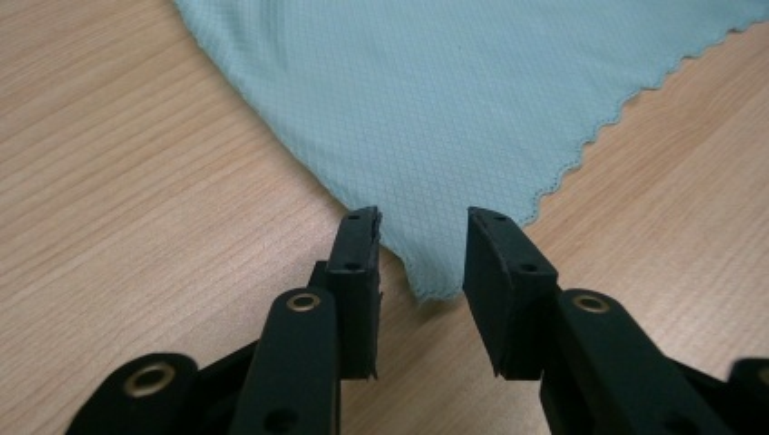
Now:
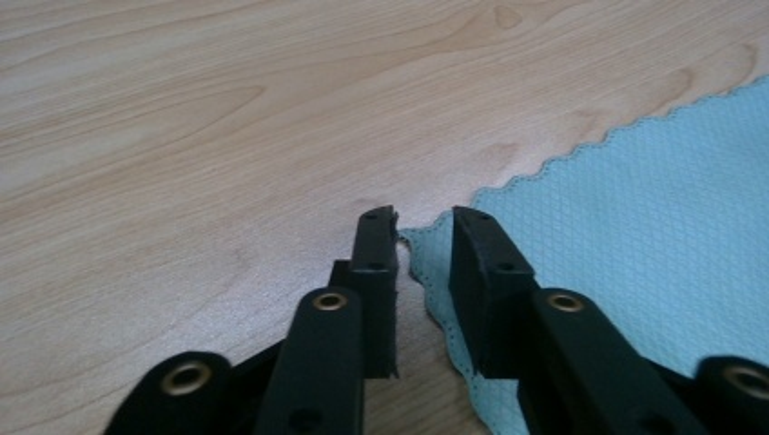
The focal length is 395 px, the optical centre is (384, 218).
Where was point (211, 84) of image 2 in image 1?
out of view
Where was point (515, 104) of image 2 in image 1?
out of view
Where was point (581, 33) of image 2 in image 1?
out of view
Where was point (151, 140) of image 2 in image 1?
out of view
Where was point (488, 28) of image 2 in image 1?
out of view
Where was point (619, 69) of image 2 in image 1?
out of view
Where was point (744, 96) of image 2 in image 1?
out of view
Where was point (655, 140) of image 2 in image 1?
out of view
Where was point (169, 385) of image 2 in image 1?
on the gripper
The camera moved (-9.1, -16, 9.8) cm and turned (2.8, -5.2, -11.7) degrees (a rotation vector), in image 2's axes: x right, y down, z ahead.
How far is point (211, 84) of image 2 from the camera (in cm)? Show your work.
Same point in image 1: out of view, so can't triangulate
Depth ≈ 14.5 cm
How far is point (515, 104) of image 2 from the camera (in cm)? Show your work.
Same point in image 1: out of view, so can't triangulate
Depth ≈ 14.3 cm
